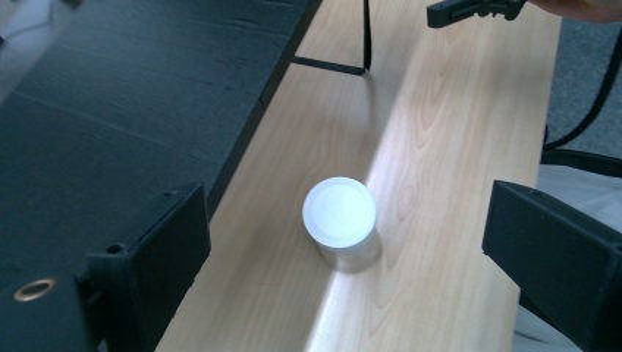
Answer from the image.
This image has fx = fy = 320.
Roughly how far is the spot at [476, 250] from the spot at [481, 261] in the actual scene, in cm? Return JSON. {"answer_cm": 1.5}
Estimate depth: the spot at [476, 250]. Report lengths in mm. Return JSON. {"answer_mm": 404}
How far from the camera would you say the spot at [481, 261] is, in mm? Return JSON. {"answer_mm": 397}
